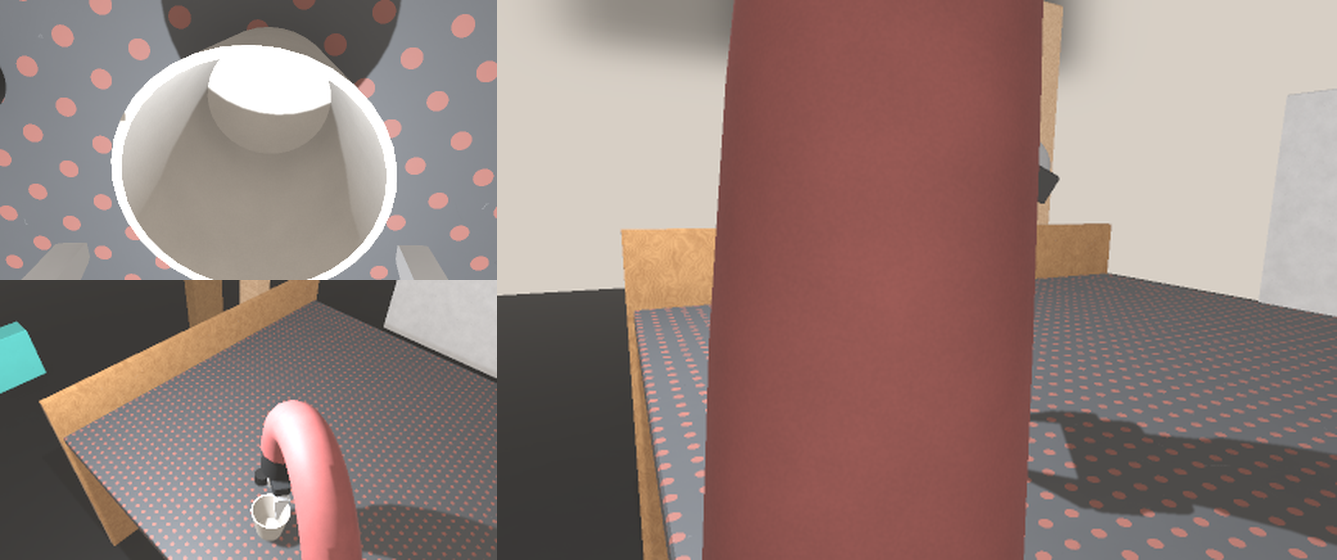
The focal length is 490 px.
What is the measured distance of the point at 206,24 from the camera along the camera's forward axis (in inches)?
8.22

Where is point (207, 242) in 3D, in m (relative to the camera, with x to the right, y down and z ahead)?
(-0.015, 0.037, 0.176)

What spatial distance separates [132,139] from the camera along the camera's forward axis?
5.96 inches

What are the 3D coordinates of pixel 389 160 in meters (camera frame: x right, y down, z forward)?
(0.041, 0.006, 0.139)

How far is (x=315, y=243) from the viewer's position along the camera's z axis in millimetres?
171

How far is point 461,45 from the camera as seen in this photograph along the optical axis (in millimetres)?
201

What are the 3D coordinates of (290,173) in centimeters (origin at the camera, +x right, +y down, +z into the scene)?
(1.8, 1.5, 21.1)

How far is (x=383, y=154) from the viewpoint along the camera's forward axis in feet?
0.456

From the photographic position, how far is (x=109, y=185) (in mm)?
248

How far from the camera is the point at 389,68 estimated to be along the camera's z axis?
0.208m

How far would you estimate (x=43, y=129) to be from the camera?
239 mm

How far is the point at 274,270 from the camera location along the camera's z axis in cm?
16.9
